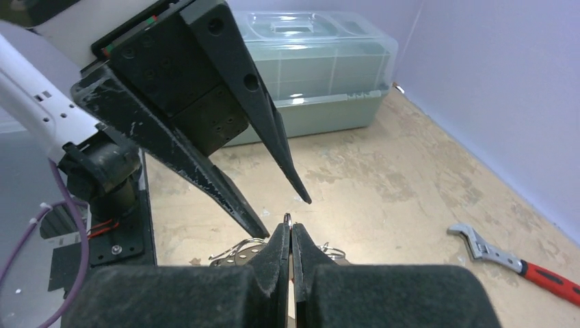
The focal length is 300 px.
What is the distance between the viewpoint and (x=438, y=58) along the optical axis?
781 mm

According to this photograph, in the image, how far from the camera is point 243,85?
15.6cm

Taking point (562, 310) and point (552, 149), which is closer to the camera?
point (562, 310)

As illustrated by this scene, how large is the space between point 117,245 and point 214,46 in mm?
400

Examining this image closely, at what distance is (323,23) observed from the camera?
62.4 cm

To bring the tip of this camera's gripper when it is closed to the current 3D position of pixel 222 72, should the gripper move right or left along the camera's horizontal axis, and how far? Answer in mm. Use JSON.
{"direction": "left", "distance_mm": 35}

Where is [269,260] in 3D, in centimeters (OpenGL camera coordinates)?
(-0.8, -2.9, -9.2)

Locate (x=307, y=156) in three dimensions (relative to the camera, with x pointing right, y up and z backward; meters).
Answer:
(0.025, 0.024, -0.635)

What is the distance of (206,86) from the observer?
6.72 inches

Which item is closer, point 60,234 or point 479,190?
point 60,234

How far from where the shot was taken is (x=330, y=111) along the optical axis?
0.64 meters

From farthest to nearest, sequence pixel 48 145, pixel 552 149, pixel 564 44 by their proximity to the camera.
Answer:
1. pixel 552 149
2. pixel 564 44
3. pixel 48 145

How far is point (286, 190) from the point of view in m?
0.56

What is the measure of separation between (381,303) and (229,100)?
175mm

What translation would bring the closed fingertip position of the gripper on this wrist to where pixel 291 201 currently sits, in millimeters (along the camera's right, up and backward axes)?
(-6, -34, -394)

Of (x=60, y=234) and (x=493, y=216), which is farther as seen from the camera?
(x=493, y=216)

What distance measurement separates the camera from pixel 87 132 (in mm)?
377

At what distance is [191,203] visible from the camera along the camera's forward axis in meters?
0.52

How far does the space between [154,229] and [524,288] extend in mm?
600

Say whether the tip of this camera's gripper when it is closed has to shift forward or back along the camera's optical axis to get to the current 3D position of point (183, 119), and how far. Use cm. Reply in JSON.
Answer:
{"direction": "forward", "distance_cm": 2.9}

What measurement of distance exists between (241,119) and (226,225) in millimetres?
323

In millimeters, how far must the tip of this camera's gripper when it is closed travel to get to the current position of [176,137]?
75

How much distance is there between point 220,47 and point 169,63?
29 millimetres

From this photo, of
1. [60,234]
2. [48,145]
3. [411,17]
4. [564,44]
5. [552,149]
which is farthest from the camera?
[411,17]

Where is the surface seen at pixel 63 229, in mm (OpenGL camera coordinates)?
(-353, -93, -446)

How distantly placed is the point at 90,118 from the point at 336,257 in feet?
1.32

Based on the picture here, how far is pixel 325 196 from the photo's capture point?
0.56 meters
